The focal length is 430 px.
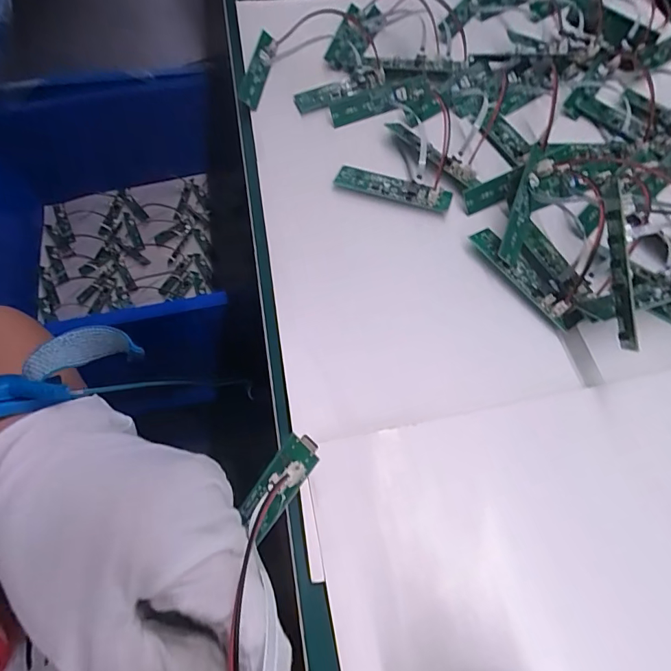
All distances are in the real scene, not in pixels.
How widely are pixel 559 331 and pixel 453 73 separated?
238 mm

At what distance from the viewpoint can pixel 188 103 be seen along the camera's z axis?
28.73 inches

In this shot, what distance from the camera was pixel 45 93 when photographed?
0.683 m

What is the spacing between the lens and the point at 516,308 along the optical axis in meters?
0.265

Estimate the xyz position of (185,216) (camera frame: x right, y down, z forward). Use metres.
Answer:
(-0.266, -0.211, 0.755)

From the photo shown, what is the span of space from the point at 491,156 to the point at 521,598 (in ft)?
0.887

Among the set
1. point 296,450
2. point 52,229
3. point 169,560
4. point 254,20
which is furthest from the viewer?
point 52,229

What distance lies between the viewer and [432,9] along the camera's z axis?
364mm

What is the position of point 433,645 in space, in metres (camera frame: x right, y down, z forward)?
(0.044, 0.139, 0.191)

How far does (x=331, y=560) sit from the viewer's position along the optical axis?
0.201 meters

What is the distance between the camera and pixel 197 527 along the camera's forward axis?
135 mm

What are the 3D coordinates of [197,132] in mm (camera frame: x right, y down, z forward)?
(-266, -391, 822)

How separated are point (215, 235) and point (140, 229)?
0.443 feet

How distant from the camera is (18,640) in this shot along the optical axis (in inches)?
7.96

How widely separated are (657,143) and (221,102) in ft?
2.154

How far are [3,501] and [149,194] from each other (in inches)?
28.72

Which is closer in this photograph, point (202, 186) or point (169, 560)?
point (169, 560)

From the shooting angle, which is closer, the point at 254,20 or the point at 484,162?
the point at 484,162

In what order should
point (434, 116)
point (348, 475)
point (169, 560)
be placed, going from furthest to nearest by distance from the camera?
point (434, 116) > point (348, 475) > point (169, 560)

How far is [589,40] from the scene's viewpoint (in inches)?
14.40

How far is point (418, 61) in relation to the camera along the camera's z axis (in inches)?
14.03

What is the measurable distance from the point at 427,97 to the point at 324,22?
0.108m

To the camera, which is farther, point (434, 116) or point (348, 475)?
point (434, 116)
